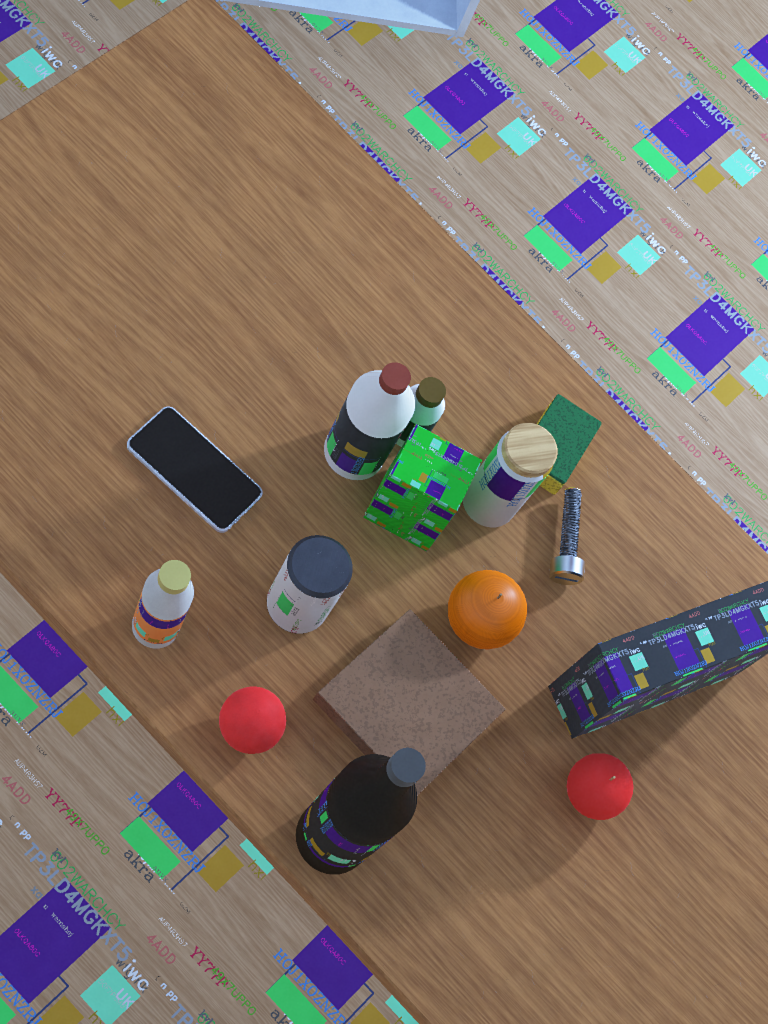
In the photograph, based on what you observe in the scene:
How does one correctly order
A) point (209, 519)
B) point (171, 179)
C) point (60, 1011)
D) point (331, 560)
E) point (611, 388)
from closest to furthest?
point (331, 560)
point (209, 519)
point (171, 179)
point (60, 1011)
point (611, 388)

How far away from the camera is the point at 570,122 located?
3.012 meters

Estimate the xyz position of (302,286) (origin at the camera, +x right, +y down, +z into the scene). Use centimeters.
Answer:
(-9.2, -25.5, 194.1)

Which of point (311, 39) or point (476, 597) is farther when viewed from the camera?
point (311, 39)

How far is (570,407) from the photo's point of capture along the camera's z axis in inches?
75.64

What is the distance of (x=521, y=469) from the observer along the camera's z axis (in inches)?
68.72

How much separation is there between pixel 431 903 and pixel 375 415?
1.616 ft

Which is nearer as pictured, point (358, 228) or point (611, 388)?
point (358, 228)

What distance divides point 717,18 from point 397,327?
5.071 ft

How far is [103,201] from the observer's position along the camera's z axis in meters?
1.920

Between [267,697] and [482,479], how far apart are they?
1.094 feet

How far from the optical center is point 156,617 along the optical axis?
1657 mm

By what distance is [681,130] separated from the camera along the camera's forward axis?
3.066m

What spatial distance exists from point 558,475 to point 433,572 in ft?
0.584

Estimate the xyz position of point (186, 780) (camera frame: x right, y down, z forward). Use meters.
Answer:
(-0.278, 0.378, 2.415)

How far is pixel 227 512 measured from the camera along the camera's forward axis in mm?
1807

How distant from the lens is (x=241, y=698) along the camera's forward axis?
1682mm
